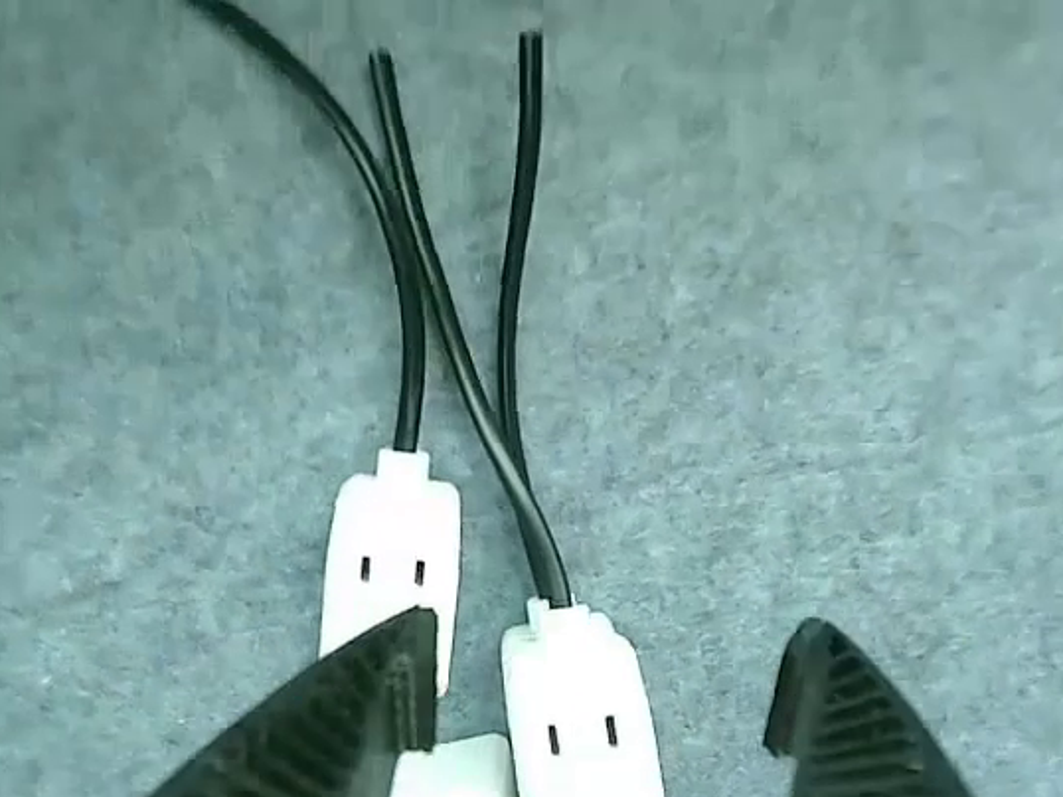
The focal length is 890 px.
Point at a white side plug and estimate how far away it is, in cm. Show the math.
Pixel: (579, 710)
Edges: (514, 752), (652, 731)
Apparent size = sqrt((652 - 514)^2 + (752 - 731)^2) = 140 px
Actual size ≈ 3.2 cm
Depth = focal length * actual size / apparent size = 890 * 3.2 / 140 = 20.3 cm
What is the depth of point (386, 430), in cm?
21.1
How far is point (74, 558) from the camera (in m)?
0.21
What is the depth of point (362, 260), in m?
0.21
